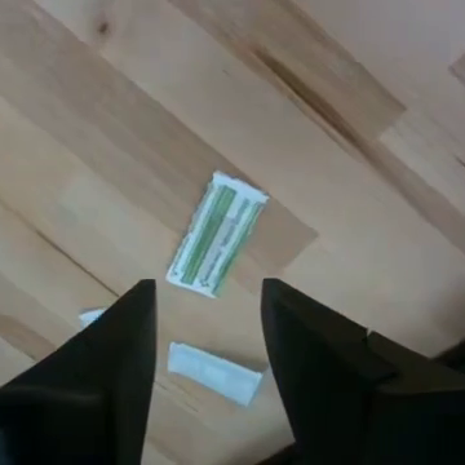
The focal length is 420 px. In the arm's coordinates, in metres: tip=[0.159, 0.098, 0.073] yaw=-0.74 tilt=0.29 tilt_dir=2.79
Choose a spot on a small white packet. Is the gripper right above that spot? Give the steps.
Small white packet: pixel (222, 375)
Where the gripper would land: (255, 194)
Gap right in the picture ~ -0.008 m
Gap up in the picture ~ -0.104 m
Picture right, in the arm's axes = (cos(yaw), sin(yaw)) = (cos(-0.74), sin(-0.74)) = (0.738, -0.674)
Picture up, in the arm's axes = (-sin(yaw), cos(yaw)) = (0.674, 0.738)
Move = gap right * picture right + gap up * picture up = -0.008 * (0.738, -0.674) + (-0.104) * (0.674, 0.738) = (-0.076, -0.071) m
New position = tip + move = (0.159, 0.098) + (-0.076, -0.071) = (0.083, 0.027) m
Length of the move = sqrt((-0.076)**2 + (-0.071)**2) = 0.104 m
Lined up (within 0.02 m)? 0.104 >= 0.02, so no
